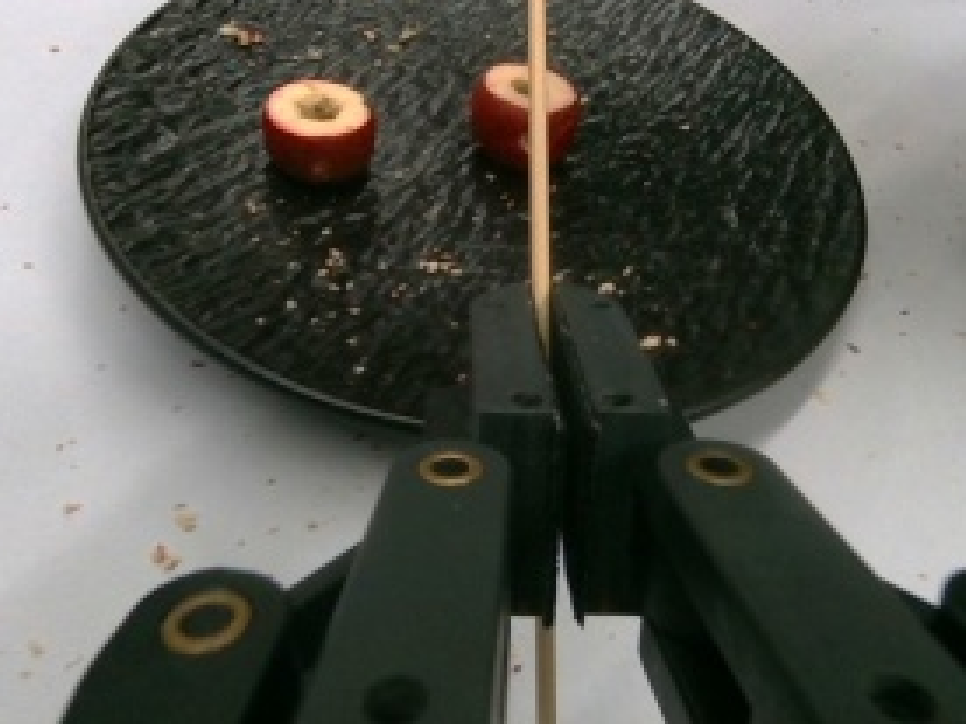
If the round black plate at pixel (316,281) were knocked straight sideways toward the closer of the photo's left and right edges, which edge would it head for, right or left? -> left
Hit the round black plate at pixel (316,281) sideways toward the nearest side edge of the frame. Which way is that, left or right? -> left
